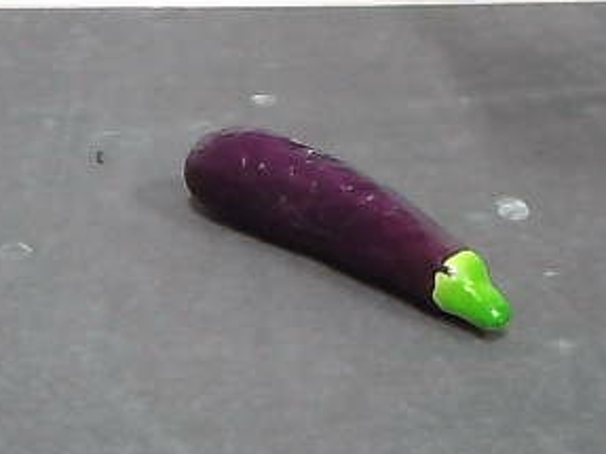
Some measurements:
- Give me the range from the camera to the spot at pixel (60, 222).
- 44.3 centimeters
- I want to know how far the purple eggplant @ (343, 220) is from the camera.
- 39.6 centimeters
- How far away from the viewer does the spot at pixel (522, 74) sit?
- 63.3 centimeters
- Is the spot at pixel (478, 146) more distant from the camera than 34 centimeters? True or false?
- true
- From the camera, how far is the spot at pixel (169, 85)?
- 60.3 centimeters
- Please report the distance between the lens and the spot at pixel (195, 275).
- 40.5 centimeters
- Distance between the purple eggplant @ (343, 220) and the spot at pixel (239, 134) please
- 7.8 centimeters
